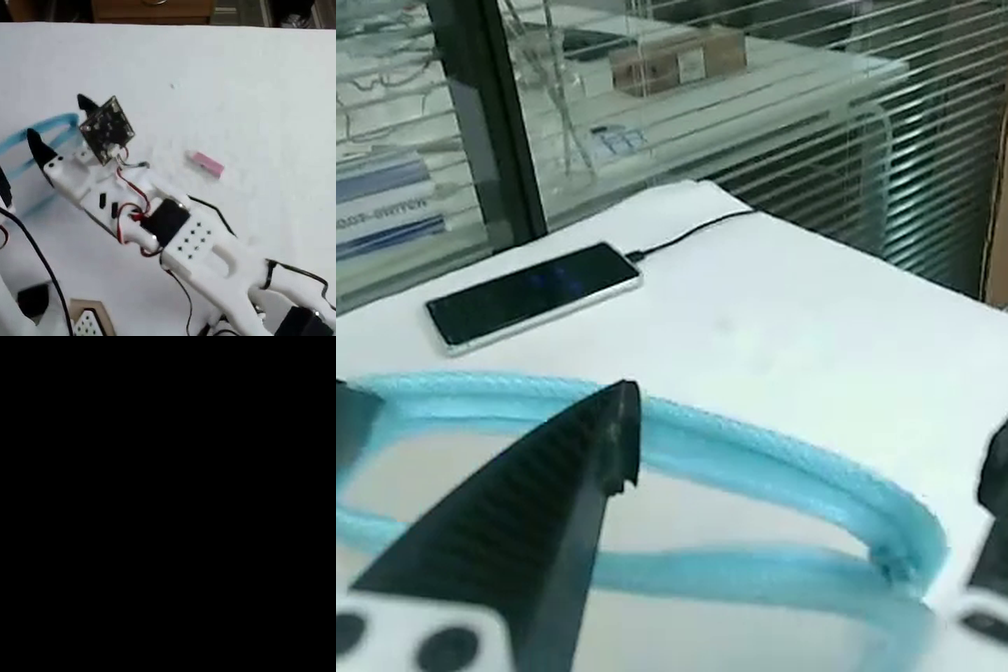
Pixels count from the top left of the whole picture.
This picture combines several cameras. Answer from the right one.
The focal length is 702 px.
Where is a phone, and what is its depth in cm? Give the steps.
Location: (535, 294)
Opposite edges: (437, 329), (631, 262)
Apparent size = √((631 − 437)² + (329 − 262)²) = 205 px
Physical size ≈ 16.4 cm
Distance from the camera = focal length × physical size / apparent size = 702 × 16.4 / 205 = 56.2 cm
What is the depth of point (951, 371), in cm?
46.1
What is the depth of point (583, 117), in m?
0.740
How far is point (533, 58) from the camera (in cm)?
68.1
